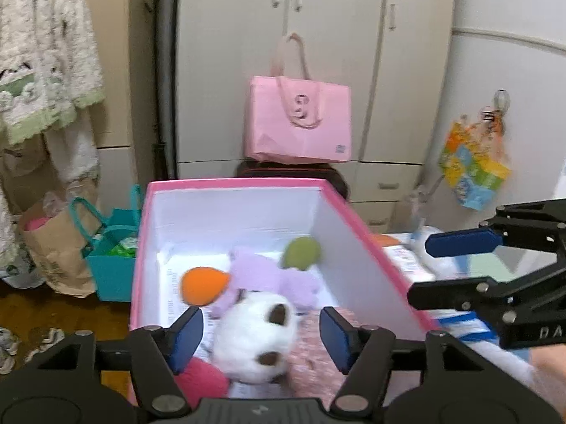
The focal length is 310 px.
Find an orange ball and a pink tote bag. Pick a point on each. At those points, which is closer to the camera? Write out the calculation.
Orange ball: pixel (202, 284), depth ≈ 31.2 cm
Pink tote bag: pixel (297, 120), depth ≈ 90.0 cm
Comparison: 31.2 < 90.0
Closer: orange ball
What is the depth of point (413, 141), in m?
1.16
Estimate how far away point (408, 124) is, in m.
1.11
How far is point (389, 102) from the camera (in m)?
1.03
